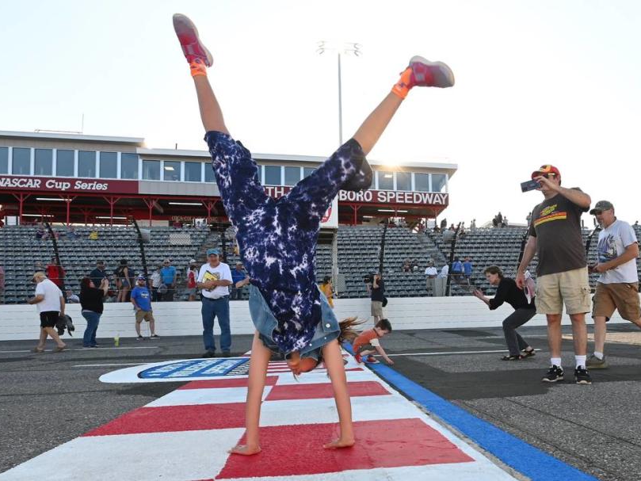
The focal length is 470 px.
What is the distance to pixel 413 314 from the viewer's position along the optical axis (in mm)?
13707

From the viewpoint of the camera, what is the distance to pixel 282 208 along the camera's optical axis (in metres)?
2.14

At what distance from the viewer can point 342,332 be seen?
7.79 ft

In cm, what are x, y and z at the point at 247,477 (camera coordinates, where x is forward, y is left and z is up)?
(179, 28, -91)

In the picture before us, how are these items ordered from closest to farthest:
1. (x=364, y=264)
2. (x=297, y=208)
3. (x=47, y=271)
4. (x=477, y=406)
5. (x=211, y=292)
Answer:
1. (x=297, y=208)
2. (x=477, y=406)
3. (x=211, y=292)
4. (x=47, y=271)
5. (x=364, y=264)

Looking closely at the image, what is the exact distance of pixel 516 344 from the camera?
18.9ft

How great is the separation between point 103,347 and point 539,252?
332 inches

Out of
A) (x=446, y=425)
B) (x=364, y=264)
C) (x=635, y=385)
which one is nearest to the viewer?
(x=446, y=425)

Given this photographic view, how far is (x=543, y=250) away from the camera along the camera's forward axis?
424 centimetres

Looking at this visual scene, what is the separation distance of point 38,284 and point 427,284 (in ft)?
34.2

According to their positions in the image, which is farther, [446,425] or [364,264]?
[364,264]

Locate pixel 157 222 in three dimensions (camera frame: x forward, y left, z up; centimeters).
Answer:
(3270, 1149, 128)

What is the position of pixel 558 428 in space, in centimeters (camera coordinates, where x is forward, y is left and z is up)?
(252, -127, -100)

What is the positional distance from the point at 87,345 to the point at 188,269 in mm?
5884

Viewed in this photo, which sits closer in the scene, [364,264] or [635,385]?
[635,385]

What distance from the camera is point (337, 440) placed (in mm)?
2180

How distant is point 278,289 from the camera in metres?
2.09

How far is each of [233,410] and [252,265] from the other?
1444 millimetres

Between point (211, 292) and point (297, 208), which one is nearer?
point (297, 208)

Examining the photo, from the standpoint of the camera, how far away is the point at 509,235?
76.6 ft

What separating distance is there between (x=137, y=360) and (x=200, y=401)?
3792 mm

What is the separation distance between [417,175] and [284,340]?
32.2m

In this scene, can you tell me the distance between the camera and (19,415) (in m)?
3.22
